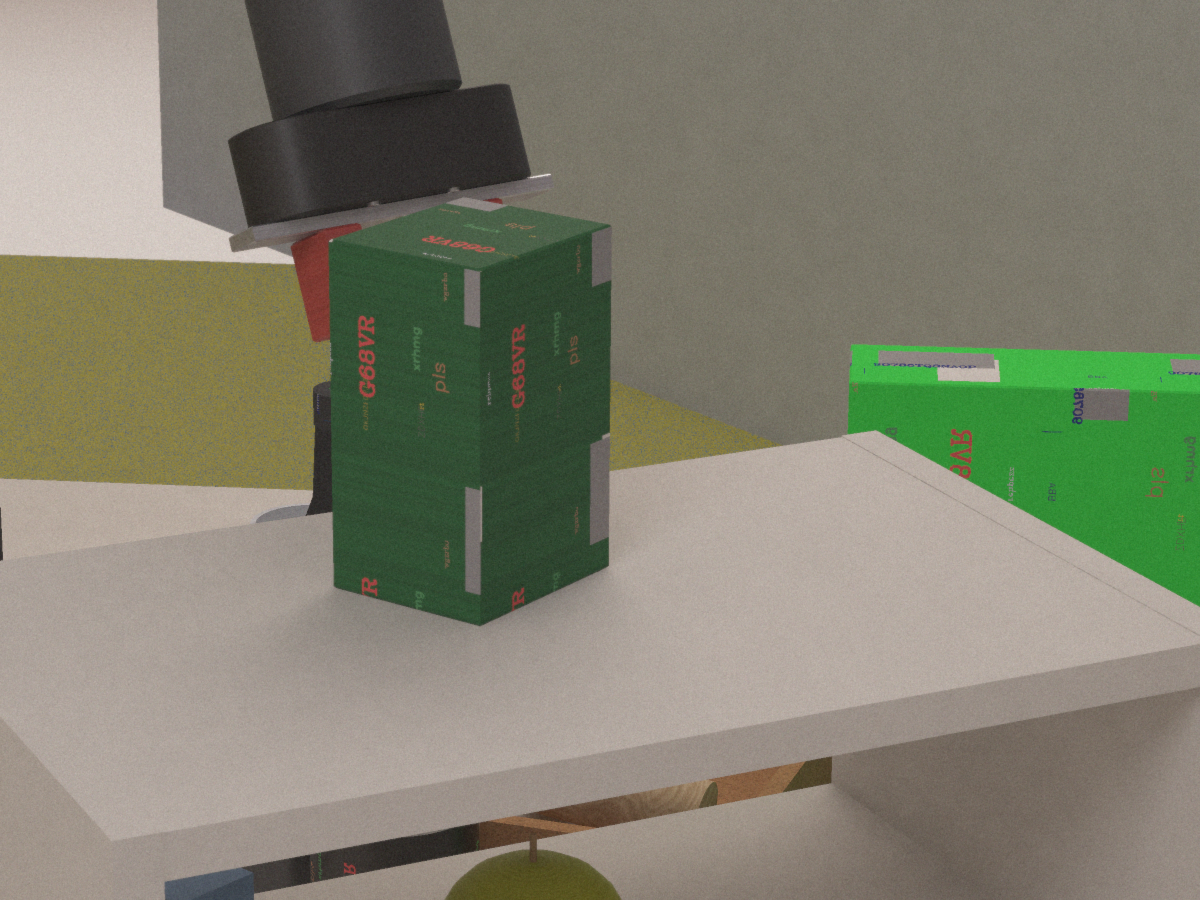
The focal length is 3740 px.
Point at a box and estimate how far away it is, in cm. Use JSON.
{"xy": [470, 407], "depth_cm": 123.7}
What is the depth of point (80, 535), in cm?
227.6
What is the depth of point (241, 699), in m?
1.20
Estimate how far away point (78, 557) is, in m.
1.32
